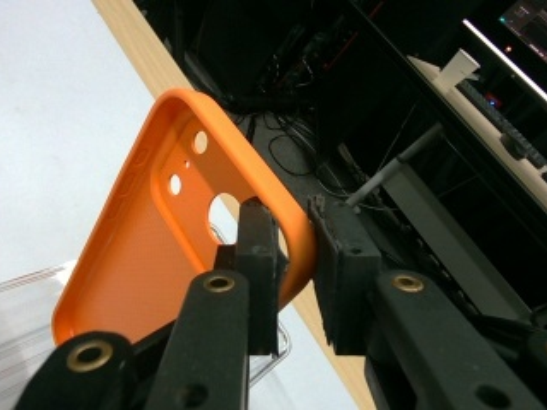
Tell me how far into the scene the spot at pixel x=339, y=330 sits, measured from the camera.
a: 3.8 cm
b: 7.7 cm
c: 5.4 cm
b
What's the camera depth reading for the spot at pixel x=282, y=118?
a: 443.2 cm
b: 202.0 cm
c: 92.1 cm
b
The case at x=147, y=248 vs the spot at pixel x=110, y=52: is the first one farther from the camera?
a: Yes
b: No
b
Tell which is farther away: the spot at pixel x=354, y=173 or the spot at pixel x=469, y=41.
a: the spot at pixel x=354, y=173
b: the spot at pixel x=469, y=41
a
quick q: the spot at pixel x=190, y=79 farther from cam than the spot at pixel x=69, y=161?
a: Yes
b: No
a
